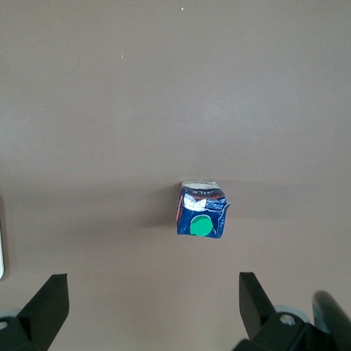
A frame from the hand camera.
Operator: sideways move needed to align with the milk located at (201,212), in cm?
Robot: right by 5.5 centimetres
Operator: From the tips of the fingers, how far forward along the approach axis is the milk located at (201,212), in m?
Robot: 0.262 metres
